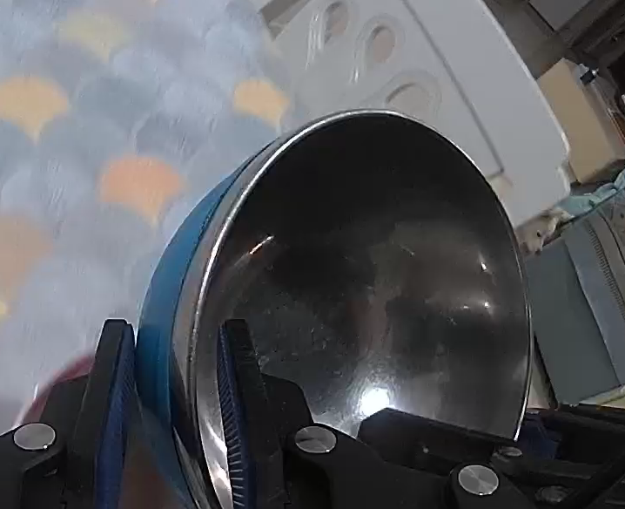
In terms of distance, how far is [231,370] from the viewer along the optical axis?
0.10 metres

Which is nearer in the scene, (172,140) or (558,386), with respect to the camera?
(172,140)

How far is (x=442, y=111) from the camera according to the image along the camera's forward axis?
1.486 ft

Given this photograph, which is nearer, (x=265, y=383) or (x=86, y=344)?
(x=265, y=383)

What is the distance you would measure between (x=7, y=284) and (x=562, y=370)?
1.94 metres

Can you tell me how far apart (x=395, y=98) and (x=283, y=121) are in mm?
130

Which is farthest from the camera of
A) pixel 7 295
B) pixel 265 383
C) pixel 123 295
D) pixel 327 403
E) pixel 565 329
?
pixel 565 329

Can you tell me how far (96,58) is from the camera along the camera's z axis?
32.6cm

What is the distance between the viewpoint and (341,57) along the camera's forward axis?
0.51m

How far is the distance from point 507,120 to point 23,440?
42.8 centimetres

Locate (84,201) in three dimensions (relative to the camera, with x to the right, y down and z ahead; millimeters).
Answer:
(-129, -29, 283)

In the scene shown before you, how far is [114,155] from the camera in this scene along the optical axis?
30.7cm

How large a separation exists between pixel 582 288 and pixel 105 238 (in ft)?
5.68

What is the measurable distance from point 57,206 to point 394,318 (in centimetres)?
20.2

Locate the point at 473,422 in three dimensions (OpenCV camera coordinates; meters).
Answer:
(0.052, 0.052, 0.157)

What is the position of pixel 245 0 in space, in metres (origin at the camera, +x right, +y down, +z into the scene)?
(-0.054, -0.236, 0.458)

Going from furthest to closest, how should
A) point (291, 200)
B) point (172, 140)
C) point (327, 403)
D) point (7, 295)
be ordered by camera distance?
point (172, 140) > point (7, 295) > point (327, 403) > point (291, 200)

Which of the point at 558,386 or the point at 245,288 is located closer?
the point at 245,288

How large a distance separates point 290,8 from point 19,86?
1.121 feet

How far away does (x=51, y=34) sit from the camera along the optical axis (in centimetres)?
31.1

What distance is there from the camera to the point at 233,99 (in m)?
0.39

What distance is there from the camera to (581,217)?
65.94 inches

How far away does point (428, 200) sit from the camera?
15.5cm
